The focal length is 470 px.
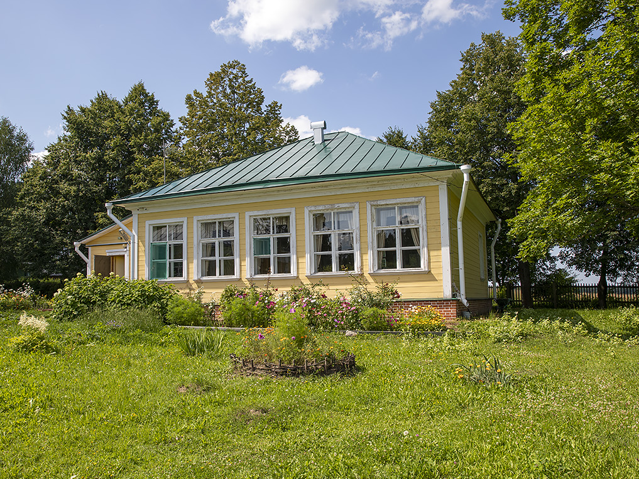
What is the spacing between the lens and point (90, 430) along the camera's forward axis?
14.5ft

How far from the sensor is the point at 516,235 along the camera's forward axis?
13063 millimetres

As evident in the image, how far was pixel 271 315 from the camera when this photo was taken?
1141 cm

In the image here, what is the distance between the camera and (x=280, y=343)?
6.76m

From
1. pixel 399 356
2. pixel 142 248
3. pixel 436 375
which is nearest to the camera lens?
pixel 436 375

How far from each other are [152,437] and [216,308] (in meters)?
8.96

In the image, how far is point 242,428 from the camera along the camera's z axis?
4519 mm

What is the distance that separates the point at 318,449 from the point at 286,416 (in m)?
0.83

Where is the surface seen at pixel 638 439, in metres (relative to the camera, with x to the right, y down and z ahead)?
(2.66, 1.67, 4.04)

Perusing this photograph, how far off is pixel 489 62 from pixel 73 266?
2670 cm

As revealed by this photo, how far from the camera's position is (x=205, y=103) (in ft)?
101

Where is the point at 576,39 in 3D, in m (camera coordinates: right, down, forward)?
(6.52, -5.09, 12.35)

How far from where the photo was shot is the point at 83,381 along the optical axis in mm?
6067

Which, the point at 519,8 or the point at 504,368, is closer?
the point at 504,368

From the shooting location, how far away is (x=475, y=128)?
77.3ft

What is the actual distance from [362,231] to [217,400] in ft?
25.5

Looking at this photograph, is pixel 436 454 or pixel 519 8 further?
pixel 519 8

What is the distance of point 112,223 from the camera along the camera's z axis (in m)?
27.5

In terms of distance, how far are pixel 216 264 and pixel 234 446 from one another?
10.3 meters

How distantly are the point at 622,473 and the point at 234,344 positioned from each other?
661 cm

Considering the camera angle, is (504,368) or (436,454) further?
(504,368)

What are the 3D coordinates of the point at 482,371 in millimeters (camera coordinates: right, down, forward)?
(2006, 1637, 5872)

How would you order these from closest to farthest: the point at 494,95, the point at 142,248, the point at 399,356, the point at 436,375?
the point at 436,375, the point at 399,356, the point at 142,248, the point at 494,95
